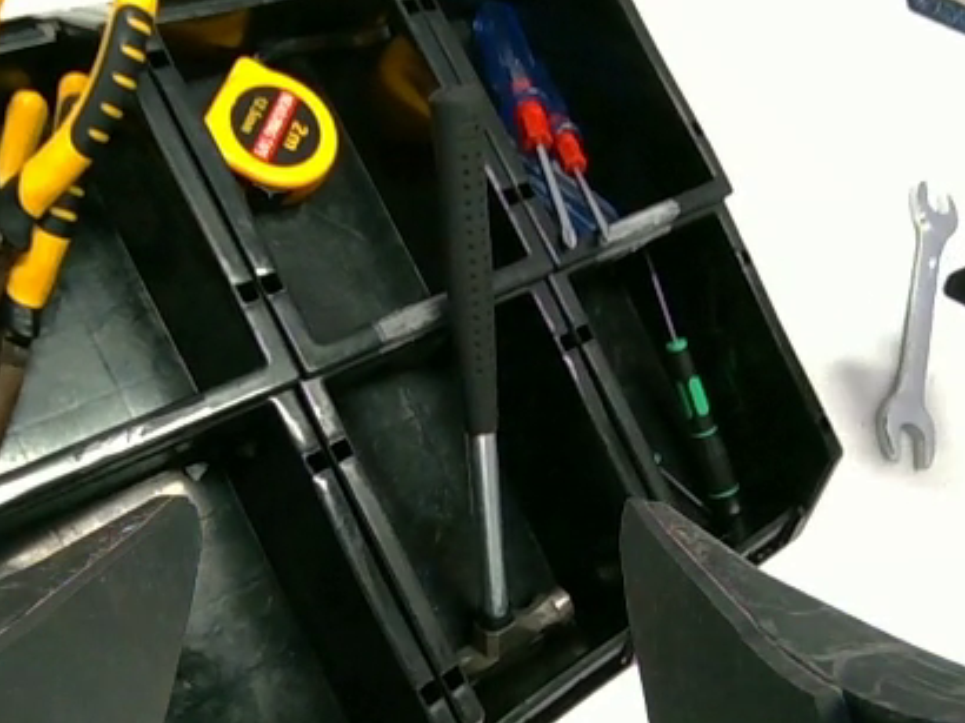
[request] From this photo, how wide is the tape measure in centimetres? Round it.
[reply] Approx. 6 cm
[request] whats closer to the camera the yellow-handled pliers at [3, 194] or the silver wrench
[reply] The yellow-handled pliers
